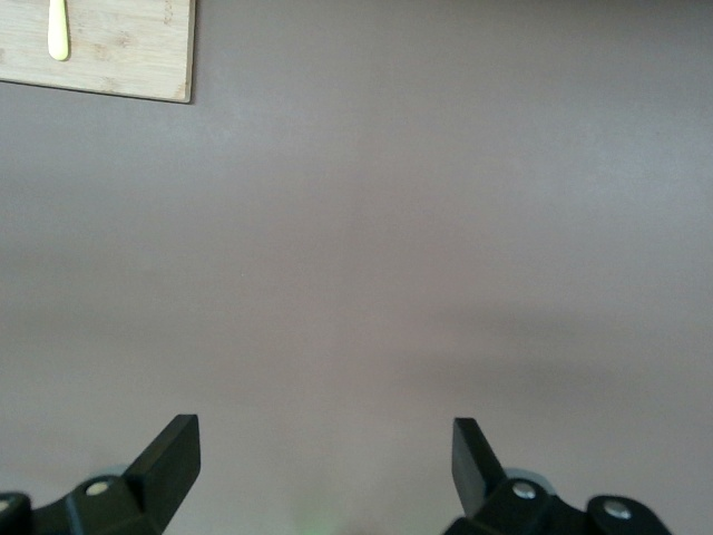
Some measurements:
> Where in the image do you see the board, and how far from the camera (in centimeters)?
column 101, row 46, 54cm
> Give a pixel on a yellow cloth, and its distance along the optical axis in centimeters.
I can't answer that: there isn't a yellow cloth in the photo.
